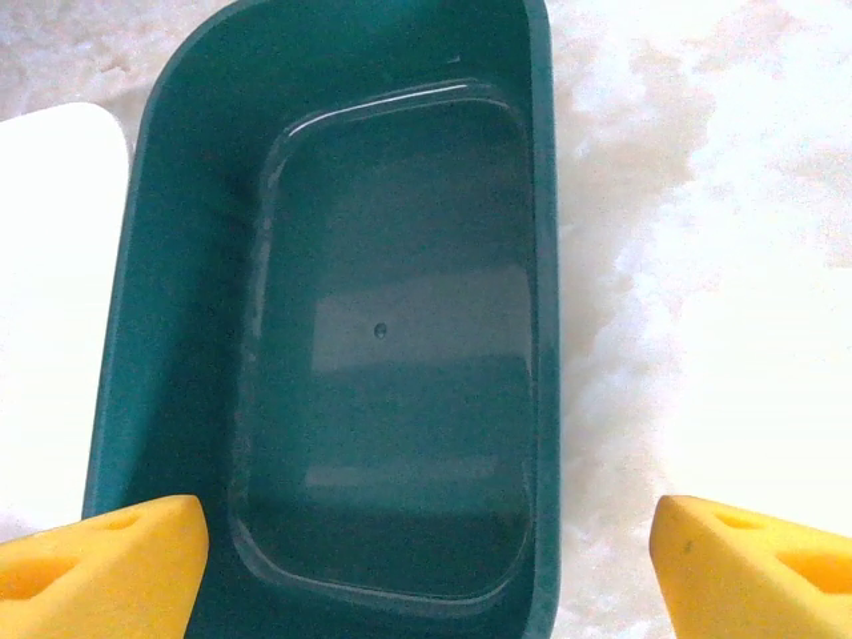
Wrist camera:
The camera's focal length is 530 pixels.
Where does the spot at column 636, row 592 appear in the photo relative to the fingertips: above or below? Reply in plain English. The spot at column 636, row 592 appears below the fingertips in the photo.
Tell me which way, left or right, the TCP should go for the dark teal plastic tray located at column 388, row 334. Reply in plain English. In the photo, the dark teal plastic tray located at column 388, row 334 is found to the left of the gripper.
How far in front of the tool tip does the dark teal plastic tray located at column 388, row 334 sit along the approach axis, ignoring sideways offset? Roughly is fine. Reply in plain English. Measured along the approach axis, the fingertips are short of the dark teal plastic tray located at column 388, row 334 by 5 inches.
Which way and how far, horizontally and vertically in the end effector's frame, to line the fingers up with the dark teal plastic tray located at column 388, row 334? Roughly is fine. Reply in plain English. To line the gripper up with the dark teal plastic tray located at column 388, row 334 in its own frame, it should move 1 inch left and 1 inch down.
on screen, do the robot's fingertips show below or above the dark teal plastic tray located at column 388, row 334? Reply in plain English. The robot's fingertips appear below the dark teal plastic tray located at column 388, row 334 in the picture.
